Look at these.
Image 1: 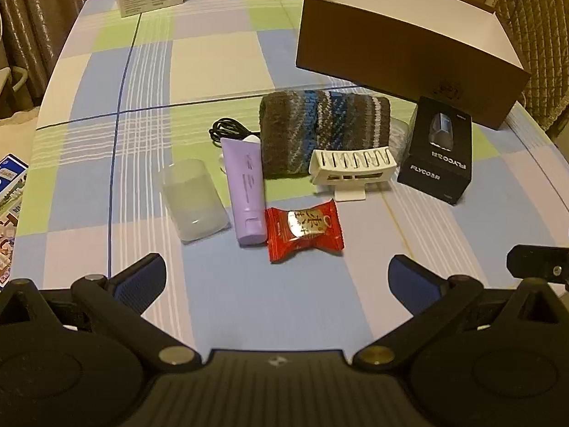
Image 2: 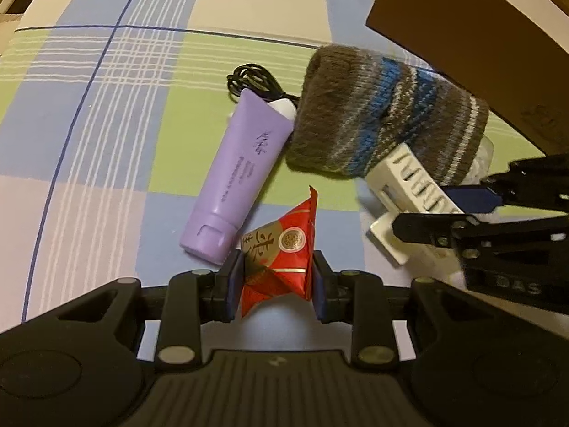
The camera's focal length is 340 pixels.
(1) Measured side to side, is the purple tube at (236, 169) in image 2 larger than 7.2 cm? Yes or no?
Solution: No.
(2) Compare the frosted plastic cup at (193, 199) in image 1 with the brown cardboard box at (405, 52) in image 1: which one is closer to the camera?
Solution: It looks like the frosted plastic cup is nearer.
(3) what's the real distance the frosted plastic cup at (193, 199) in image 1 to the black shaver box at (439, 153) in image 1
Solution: About 26.9 cm apart.
